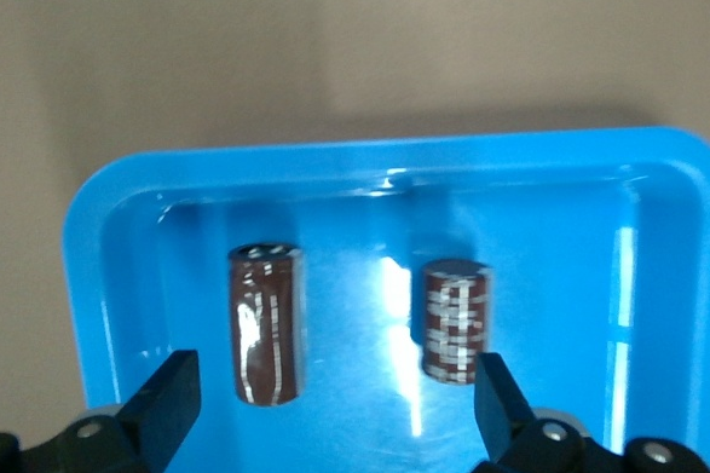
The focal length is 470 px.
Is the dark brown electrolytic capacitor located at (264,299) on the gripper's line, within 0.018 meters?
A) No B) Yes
A)
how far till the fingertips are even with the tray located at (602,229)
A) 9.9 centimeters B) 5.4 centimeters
B)
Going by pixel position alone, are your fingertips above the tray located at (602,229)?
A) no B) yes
A)
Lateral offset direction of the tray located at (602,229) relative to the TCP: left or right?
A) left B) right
B)
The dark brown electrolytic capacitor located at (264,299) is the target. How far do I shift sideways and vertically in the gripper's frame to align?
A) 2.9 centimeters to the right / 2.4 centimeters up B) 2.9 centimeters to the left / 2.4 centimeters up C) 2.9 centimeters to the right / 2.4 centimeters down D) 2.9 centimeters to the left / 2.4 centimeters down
B)
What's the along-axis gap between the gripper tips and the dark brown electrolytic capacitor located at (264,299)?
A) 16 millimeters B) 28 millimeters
A)
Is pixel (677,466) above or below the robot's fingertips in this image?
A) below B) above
A)
